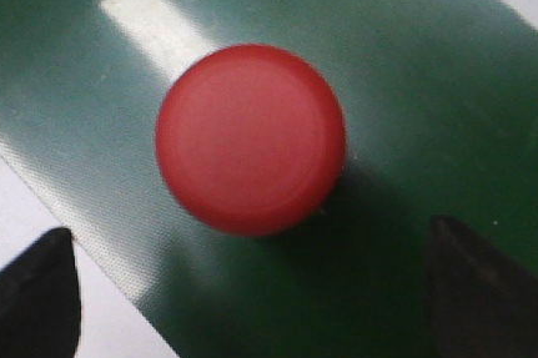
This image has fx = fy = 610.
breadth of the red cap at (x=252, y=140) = 0.038 m
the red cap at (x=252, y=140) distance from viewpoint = 0.118 m
